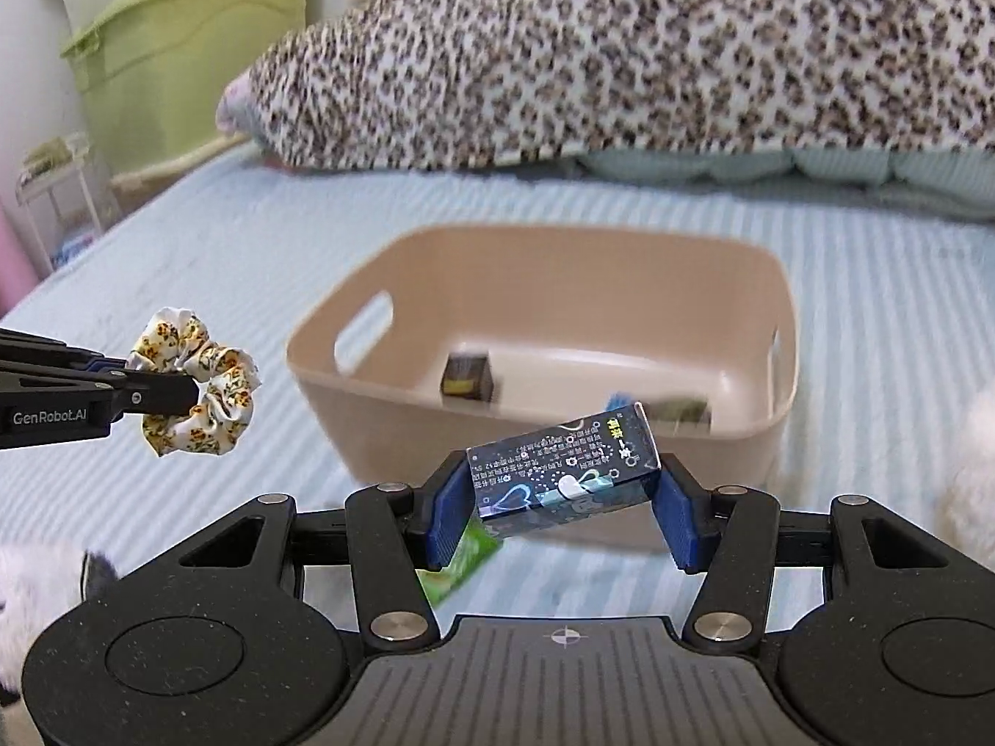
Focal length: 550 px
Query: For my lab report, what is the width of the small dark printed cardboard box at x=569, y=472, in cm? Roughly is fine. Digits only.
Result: 2
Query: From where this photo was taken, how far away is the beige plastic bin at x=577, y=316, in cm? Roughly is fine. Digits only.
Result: 45
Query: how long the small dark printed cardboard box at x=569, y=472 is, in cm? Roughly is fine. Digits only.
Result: 4
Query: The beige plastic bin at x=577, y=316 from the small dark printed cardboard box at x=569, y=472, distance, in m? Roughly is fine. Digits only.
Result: 0.32
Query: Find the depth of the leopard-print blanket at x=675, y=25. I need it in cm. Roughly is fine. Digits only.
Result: 59
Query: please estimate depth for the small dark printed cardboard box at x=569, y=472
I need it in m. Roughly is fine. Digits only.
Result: 0.13
